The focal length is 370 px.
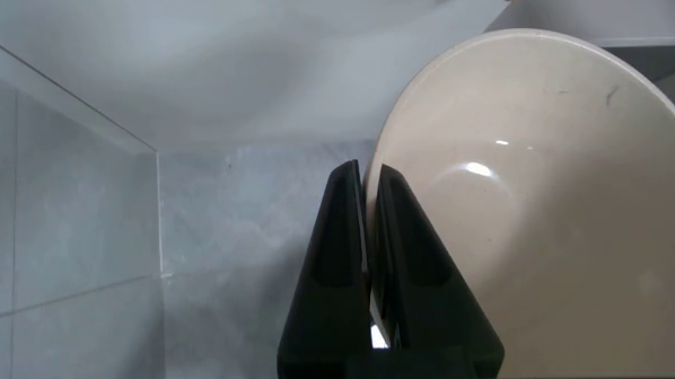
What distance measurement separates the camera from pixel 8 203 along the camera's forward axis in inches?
12.68

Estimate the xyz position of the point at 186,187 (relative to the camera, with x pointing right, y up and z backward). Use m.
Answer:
(-0.288, 0.003, -0.705)

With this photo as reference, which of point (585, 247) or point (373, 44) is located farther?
point (373, 44)

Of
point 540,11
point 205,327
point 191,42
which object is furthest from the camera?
point 205,327

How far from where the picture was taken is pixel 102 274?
48.0 centimetres

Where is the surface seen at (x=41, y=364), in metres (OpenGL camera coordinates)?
(-0.288, -0.171, -0.354)

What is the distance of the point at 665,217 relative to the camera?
0.451 feet

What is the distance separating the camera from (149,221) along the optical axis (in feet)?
2.15

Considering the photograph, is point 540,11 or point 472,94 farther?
point 540,11

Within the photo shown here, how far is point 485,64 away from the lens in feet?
0.45

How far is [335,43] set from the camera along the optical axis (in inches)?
12.44

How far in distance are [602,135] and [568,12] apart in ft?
1.10

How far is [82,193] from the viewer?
1.456ft

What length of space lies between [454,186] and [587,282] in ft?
0.22

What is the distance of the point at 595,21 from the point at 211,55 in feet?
1.34

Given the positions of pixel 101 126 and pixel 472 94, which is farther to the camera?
pixel 101 126

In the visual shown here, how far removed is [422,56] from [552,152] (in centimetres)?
23.7

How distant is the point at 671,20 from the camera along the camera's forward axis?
0.42 m

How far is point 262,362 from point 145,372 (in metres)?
0.20

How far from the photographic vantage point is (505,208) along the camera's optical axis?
0.17m

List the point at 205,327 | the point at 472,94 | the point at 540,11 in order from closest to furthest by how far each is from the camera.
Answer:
the point at 472,94, the point at 540,11, the point at 205,327

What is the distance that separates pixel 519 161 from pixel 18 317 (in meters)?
0.42

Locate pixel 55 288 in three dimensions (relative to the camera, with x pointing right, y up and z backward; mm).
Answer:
(-295, -104, -382)
